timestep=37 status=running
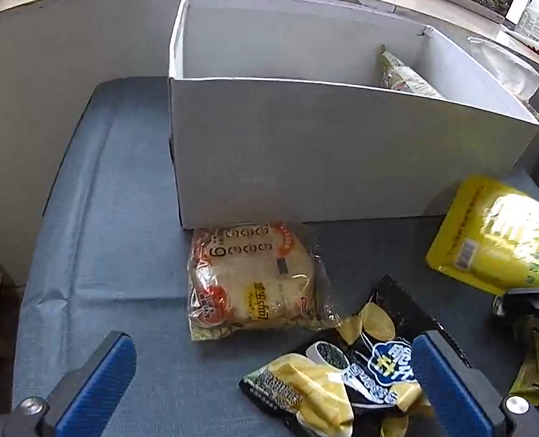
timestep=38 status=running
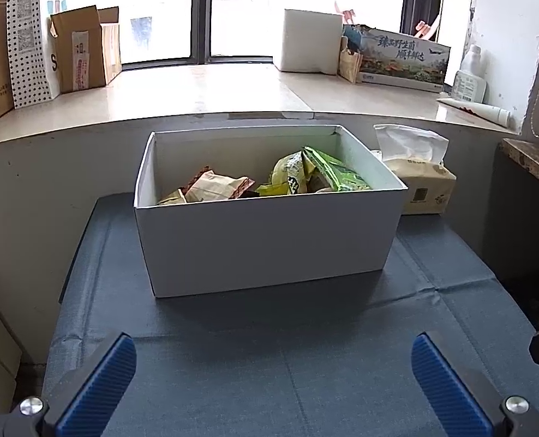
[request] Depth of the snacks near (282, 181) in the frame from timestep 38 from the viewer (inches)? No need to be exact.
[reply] 18 inches
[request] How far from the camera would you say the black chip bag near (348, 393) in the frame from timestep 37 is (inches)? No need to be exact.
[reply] 6 inches
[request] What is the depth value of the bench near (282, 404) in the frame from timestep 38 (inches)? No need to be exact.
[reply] 10 inches
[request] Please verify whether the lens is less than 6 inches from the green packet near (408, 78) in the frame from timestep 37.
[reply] no
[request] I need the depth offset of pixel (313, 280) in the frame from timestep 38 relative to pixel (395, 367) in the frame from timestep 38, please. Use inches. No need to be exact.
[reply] 4 inches
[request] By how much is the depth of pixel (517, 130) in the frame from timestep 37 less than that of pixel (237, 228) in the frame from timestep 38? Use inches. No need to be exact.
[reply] 5 inches
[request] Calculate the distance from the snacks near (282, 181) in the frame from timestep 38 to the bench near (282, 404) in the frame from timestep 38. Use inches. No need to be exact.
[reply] 11 inches
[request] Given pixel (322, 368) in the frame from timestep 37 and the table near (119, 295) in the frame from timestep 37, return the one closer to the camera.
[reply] pixel (322, 368) in the frame from timestep 37
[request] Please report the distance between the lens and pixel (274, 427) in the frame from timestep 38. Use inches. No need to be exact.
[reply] 9 inches
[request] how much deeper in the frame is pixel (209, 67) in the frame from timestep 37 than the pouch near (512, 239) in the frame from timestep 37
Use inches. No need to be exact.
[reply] 6 inches
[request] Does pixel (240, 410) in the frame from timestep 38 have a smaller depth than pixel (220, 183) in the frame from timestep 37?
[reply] no
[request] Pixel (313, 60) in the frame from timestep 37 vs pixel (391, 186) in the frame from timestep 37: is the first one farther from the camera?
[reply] yes
